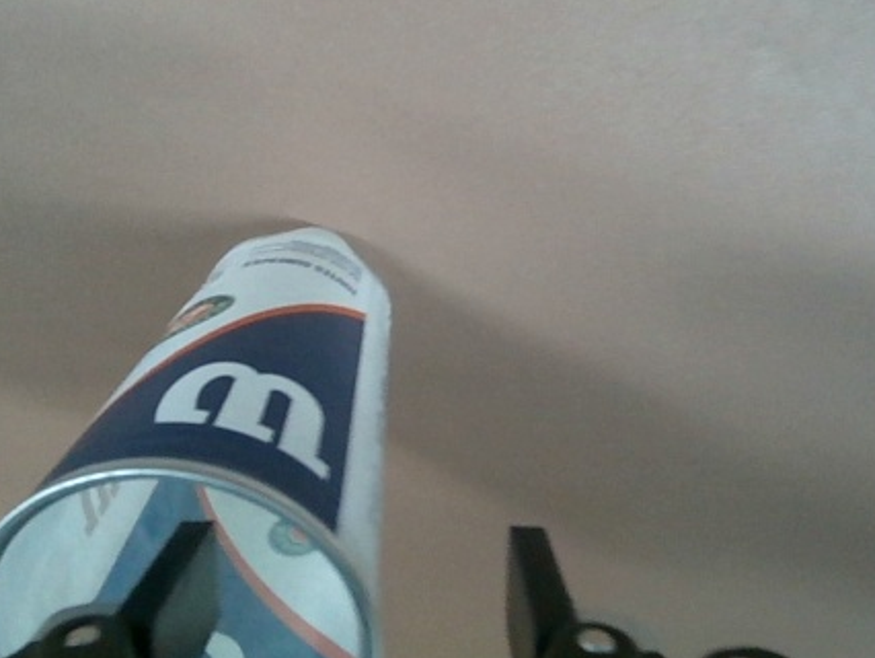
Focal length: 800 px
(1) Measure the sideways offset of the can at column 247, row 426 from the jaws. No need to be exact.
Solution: 1 in to the left.
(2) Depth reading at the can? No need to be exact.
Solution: 6 in.
